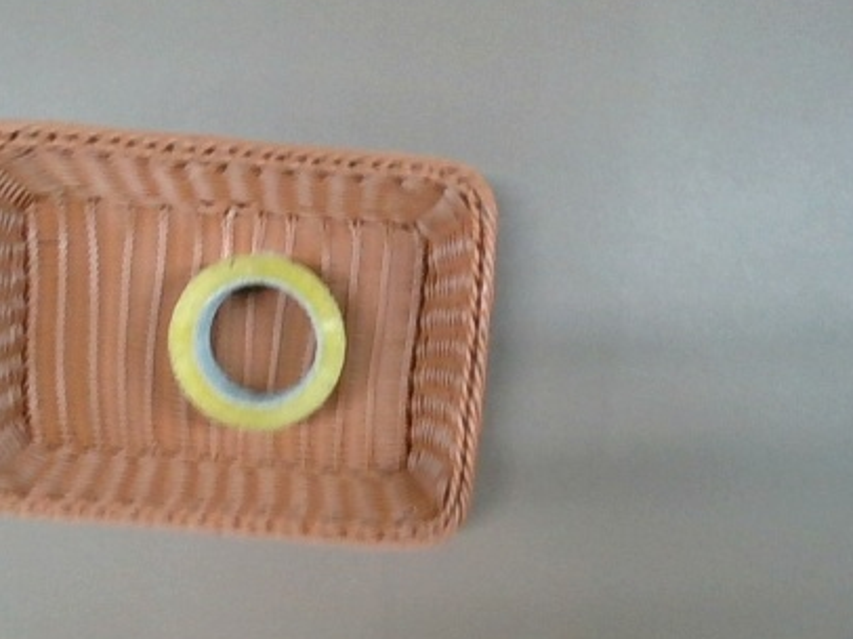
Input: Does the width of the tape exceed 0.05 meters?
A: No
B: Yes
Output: B
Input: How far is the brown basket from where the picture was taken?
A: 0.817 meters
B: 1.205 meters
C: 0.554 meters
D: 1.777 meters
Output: C
